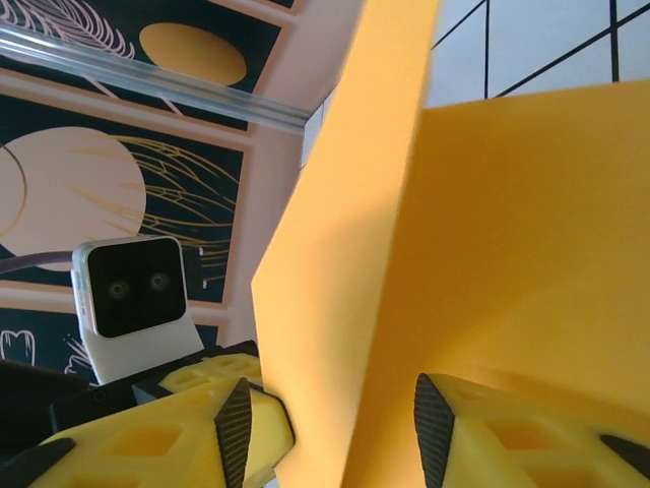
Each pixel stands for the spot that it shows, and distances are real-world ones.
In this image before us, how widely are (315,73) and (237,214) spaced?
299 mm

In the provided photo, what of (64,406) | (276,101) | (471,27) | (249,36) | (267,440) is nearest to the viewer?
(267,440)

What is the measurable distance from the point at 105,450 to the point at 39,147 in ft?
2.64

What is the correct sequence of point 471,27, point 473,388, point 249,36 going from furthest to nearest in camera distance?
point 249,36 > point 471,27 > point 473,388

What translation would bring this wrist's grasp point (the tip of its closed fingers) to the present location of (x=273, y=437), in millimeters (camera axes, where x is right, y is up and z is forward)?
(-18, -25, 32)

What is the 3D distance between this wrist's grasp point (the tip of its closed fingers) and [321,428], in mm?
30

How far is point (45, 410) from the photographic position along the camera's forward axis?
209 mm

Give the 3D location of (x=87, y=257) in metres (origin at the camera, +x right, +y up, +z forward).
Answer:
(-0.102, -0.004, 0.171)

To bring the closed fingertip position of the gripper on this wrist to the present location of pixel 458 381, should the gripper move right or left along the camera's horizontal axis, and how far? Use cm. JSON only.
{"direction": "right", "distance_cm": 2.6}

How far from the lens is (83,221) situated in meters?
0.70

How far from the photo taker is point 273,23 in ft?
1.96

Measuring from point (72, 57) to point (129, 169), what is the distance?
21.3cm

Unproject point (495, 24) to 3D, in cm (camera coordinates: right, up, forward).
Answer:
(14.0, 18.3, 32.6)

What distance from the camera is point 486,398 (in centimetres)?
7.6

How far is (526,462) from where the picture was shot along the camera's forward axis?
0.187 feet

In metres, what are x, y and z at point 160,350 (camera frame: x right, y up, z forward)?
(-0.078, -0.049, 0.191)

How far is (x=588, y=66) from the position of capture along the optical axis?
9.52 inches

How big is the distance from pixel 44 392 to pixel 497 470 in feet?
0.79

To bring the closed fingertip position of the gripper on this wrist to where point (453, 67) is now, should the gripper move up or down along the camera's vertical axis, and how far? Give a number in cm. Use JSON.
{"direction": "up", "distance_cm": 20.2}

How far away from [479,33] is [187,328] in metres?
0.34

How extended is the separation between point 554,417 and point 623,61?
0.792 feet

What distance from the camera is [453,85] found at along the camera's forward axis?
0.37 m

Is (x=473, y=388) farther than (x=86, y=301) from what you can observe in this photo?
No

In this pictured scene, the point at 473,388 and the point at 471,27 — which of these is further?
the point at 471,27

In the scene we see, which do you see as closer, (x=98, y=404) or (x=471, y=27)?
(x=98, y=404)

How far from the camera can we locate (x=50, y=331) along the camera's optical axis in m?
0.65

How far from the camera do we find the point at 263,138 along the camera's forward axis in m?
0.83
